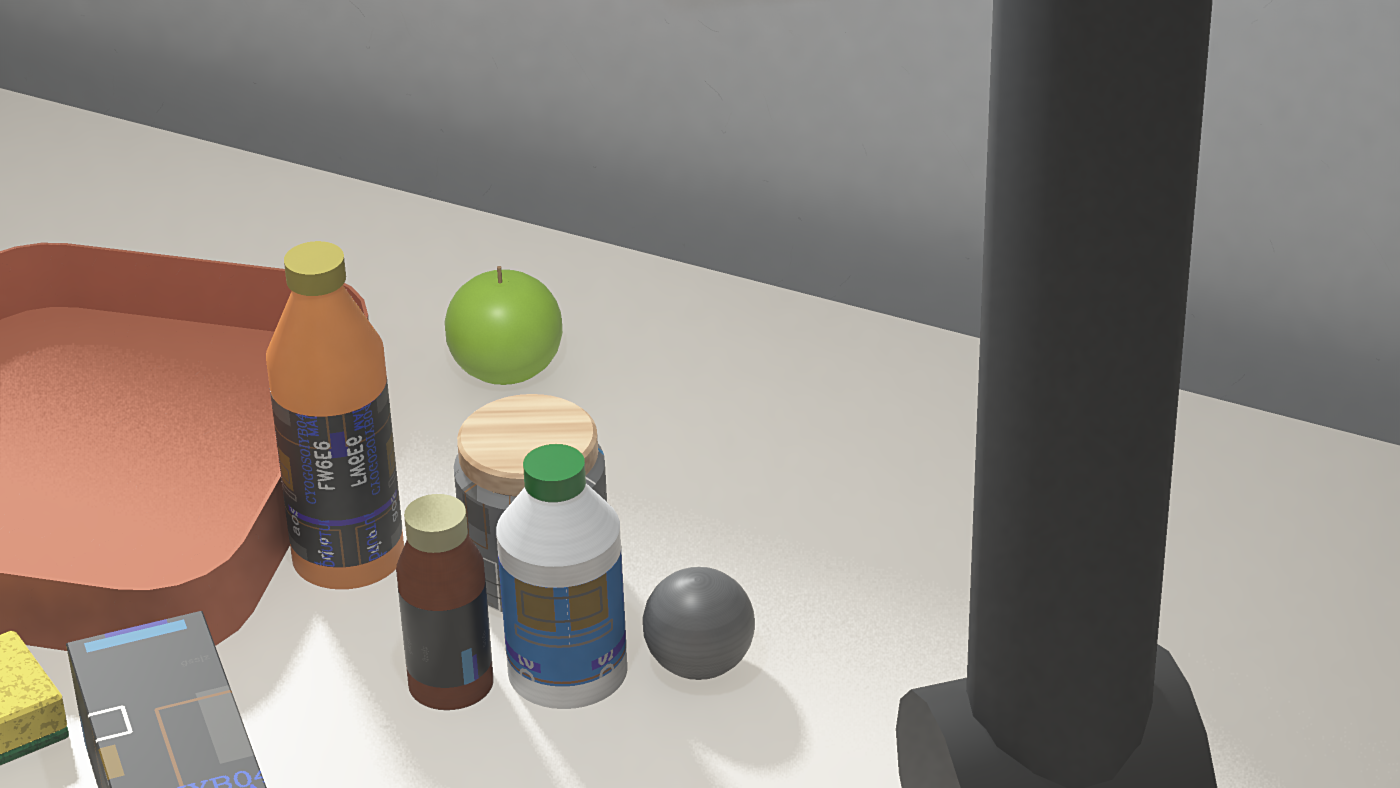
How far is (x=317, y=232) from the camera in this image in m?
2.003

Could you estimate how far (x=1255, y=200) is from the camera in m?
1.837

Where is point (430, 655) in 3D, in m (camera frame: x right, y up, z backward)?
(-0.134, -0.130, -1.625)

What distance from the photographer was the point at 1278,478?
1.780 meters

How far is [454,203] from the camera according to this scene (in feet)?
6.951

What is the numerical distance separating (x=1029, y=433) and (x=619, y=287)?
68.5 centimetres

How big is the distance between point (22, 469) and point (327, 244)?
276 mm

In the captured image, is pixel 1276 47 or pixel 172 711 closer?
pixel 172 711

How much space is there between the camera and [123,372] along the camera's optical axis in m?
1.884

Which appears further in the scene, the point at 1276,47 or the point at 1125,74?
the point at 1276,47

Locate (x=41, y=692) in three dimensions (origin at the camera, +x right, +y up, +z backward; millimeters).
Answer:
(-326, -148, -1622)

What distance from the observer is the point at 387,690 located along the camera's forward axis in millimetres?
1659

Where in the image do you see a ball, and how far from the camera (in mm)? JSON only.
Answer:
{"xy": [698, 623], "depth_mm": 1622}

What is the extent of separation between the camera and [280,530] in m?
1.738

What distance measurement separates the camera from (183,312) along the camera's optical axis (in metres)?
1.922

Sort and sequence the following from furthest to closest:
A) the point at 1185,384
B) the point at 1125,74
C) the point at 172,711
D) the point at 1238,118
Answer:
the point at 1185,384, the point at 1238,118, the point at 172,711, the point at 1125,74

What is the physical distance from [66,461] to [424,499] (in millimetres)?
302

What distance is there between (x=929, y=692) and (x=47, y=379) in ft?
2.197
